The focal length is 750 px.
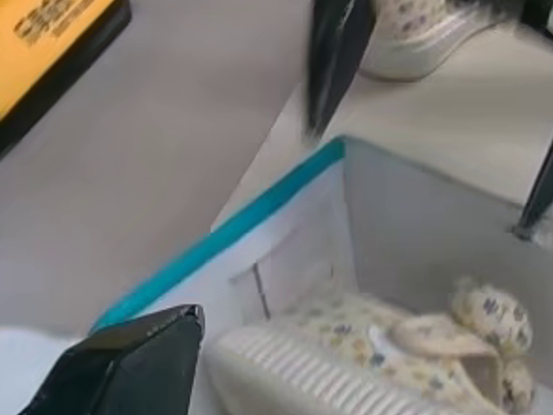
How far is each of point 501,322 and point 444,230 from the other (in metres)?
0.04

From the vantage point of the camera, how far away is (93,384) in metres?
0.07

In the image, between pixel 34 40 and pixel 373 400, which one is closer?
pixel 373 400

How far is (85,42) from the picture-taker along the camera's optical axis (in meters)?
0.52

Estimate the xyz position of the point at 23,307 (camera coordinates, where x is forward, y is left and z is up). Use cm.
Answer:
(37.8, 12.1, -5.0)

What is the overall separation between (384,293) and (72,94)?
284 mm

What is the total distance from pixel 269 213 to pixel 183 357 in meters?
0.18

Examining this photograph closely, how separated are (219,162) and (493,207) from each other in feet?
0.69

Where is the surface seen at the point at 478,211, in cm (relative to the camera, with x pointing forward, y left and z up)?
(25.6, -7.0, -0.1)

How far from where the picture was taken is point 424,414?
0.21 metres

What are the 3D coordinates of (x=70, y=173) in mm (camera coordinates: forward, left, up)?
(451, 116, 17)

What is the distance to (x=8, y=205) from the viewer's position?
0.44m

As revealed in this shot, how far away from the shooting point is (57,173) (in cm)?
45.4

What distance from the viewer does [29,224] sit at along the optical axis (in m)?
0.42

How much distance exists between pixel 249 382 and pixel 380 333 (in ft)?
0.15

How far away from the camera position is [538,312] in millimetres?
260

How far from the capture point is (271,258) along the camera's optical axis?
0.935ft

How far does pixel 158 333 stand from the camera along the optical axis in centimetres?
9.0

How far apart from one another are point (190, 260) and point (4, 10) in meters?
0.27
